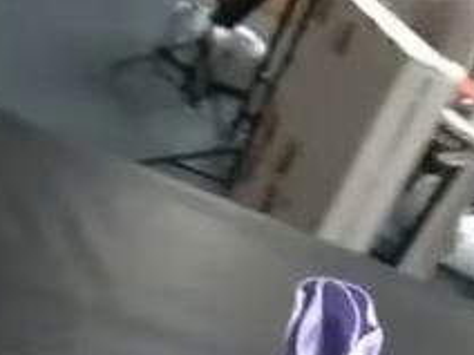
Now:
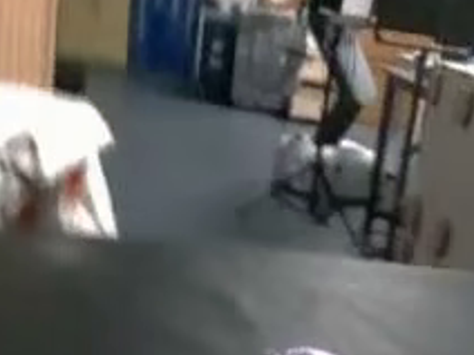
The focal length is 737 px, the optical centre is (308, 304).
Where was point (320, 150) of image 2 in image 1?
[212, 29]
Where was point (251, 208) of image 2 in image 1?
[125, 66]
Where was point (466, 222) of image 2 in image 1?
[310, 147]
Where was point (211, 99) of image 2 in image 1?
out of view
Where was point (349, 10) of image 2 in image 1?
out of view
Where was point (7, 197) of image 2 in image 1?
out of view
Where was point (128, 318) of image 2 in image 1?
out of view
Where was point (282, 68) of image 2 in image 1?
out of view
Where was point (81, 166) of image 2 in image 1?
out of view
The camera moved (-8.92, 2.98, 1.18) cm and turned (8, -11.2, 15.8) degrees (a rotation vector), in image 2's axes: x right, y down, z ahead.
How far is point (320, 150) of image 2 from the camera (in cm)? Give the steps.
In image 1: (212, 29)
Lens distortion: small
With the camera's turn undone = (212, 29) rotated by (-8, 11.2, -15.8) degrees = (302, 158)
Shift in x = 302 - 320 = -18 px
Pixels from centre = 302 - 308 = -6 px
Depth = (focal length × move right - pixels from centre × move ahead) / shift = (737 × (-8.92) - (-6) × 1.18) / (-18) = (-6574.04 - (-7.08)) / (-18) = -6566.96 / (-18) = 364.8 cm
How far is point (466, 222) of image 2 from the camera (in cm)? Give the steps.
In image 1: (310, 147)
Lens distortion: small
With the camera's turn undone = (310, 147) rotated by (-8, 11.2, -15.8) degrees = (424, 235)
Shift in x = 424 - 466 = -42 px
Pixels from centre = 424 - 308 = 116 px
Depth = (focal length × move right - pixels from centre × move ahead) / shift = (737 × (-8.92) - 116 × 1.18) / (-42) = (-6574.04 - 136.88) / (-42) = -6710.92 / (-42) = 159.8 cm
